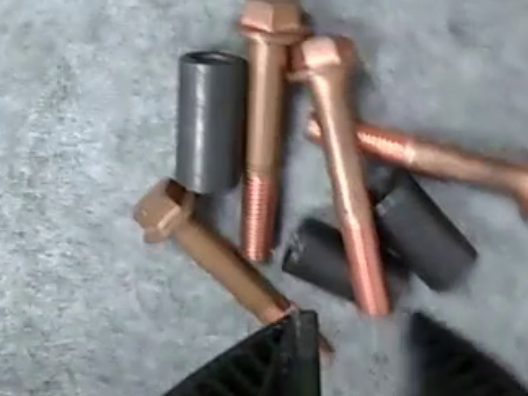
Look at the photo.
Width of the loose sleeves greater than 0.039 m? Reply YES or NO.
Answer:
NO
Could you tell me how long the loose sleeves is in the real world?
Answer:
0.037 m
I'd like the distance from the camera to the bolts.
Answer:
0.194 m
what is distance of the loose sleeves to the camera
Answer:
0.187 m
